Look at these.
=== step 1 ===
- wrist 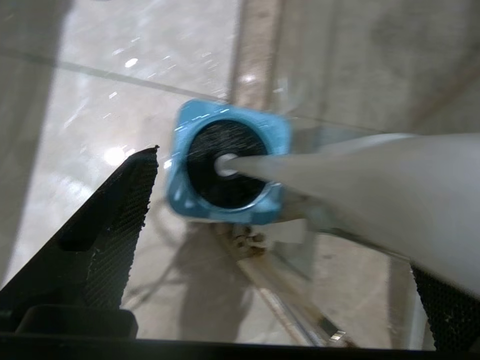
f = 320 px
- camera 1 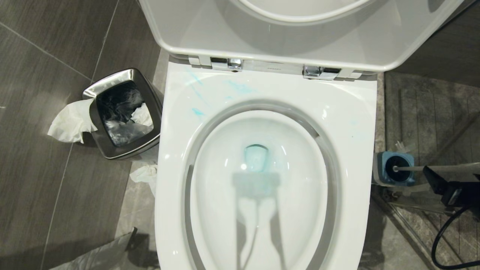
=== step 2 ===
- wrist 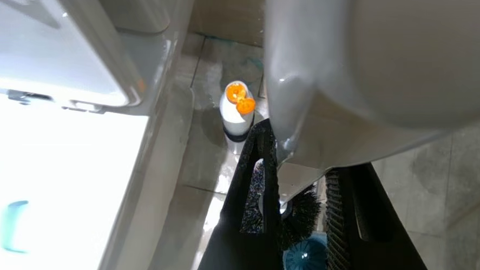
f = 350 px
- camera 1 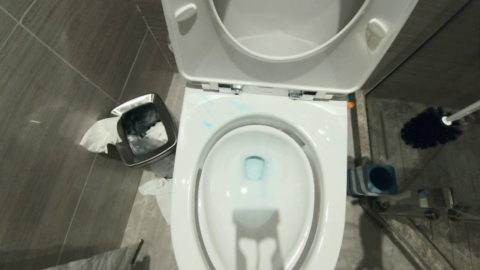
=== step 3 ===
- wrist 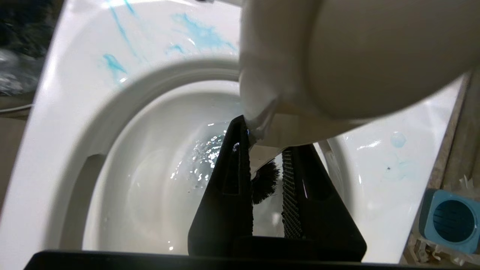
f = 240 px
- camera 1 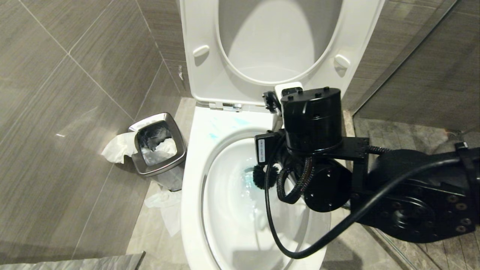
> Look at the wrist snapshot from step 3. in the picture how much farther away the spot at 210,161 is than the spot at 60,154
about 18.3 centimeters
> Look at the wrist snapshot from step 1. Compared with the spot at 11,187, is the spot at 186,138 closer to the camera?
yes
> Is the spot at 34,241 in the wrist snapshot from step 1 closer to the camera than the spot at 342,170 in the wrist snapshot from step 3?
no
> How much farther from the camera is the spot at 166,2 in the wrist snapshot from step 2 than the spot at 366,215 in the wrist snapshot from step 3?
13.6 centimeters
